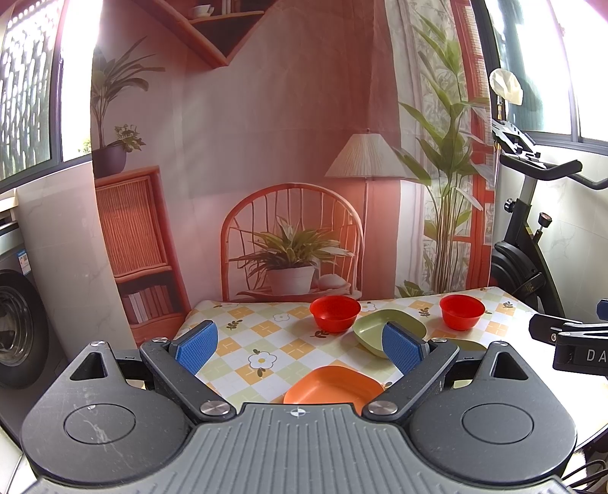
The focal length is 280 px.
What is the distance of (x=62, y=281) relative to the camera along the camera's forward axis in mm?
1014

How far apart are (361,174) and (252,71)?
411 mm

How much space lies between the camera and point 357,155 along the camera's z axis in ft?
2.410

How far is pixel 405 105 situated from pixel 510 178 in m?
0.817

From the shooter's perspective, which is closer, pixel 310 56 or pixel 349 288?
pixel 310 56

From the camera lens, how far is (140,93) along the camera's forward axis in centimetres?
57.7

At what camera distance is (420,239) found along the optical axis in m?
0.859

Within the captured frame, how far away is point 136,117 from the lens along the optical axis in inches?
23.50

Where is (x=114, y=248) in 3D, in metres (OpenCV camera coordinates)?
(-0.535, -0.026, 0.706)

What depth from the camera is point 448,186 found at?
2.634ft

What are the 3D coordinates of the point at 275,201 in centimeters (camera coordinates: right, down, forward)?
(-6.0, -15.0, 75.4)

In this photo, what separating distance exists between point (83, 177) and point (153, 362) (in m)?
1.245

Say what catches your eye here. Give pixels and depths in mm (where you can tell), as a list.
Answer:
- washing machine (19, 323)
- orange plate (334, 386): 474 mm

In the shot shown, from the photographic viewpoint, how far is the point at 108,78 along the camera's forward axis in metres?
0.536

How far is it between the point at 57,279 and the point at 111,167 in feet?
2.725

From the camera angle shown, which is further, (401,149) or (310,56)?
(401,149)

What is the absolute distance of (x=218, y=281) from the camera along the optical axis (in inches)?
32.85

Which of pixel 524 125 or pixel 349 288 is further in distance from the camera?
pixel 524 125
